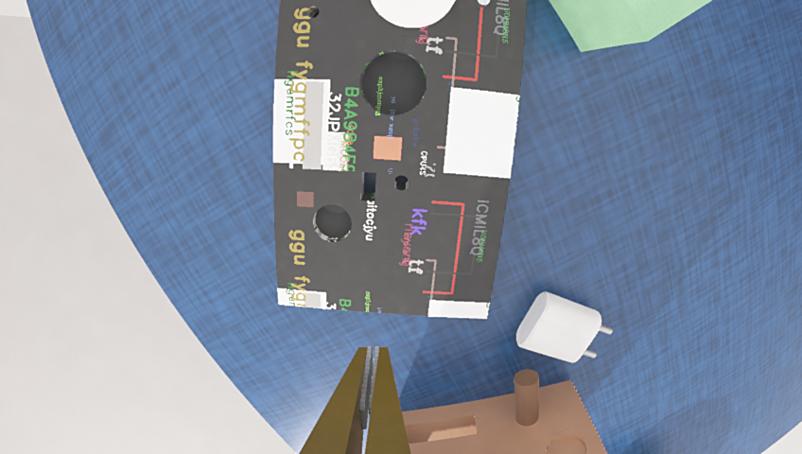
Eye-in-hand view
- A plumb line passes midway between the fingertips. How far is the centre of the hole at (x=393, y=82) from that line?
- ~8 centimeters
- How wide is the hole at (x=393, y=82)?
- ~3 centimeters
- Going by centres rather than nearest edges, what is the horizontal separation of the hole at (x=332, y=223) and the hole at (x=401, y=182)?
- ~4 centimeters
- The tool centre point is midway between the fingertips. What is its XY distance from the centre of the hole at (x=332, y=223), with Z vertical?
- ~3 centimeters
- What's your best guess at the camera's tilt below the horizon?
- ~71°
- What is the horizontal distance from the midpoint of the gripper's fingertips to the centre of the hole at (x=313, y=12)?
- ~12 centimeters
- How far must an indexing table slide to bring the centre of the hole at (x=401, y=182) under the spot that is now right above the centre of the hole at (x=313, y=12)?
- ~9 centimeters
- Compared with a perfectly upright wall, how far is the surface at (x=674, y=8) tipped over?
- ~90°
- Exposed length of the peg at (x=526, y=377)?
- ~4 centimeters
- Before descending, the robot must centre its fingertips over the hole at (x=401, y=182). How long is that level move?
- ~4 centimeters
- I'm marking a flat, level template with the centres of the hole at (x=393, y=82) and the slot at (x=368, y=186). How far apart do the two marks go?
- ~5 centimeters
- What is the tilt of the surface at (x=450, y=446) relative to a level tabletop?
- ~90°
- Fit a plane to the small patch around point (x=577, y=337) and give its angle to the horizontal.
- ~0°
